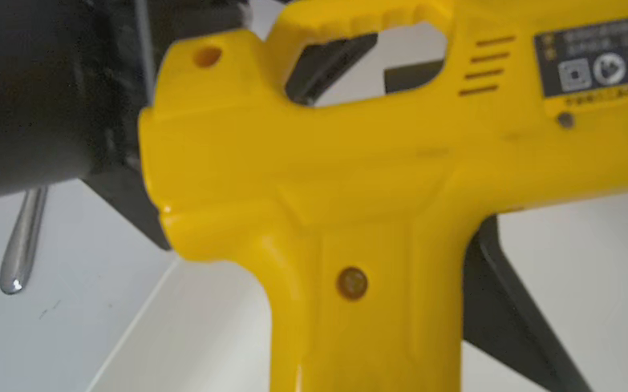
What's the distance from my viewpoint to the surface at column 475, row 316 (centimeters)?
11.5 centimeters
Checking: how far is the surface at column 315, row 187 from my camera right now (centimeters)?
8.5 centimeters
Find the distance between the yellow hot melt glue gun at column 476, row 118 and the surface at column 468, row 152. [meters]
0.005 meters
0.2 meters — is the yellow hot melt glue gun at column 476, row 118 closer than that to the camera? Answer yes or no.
Yes
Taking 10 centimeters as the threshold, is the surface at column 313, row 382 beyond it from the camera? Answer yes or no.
No
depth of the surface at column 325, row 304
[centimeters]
8.2 centimeters
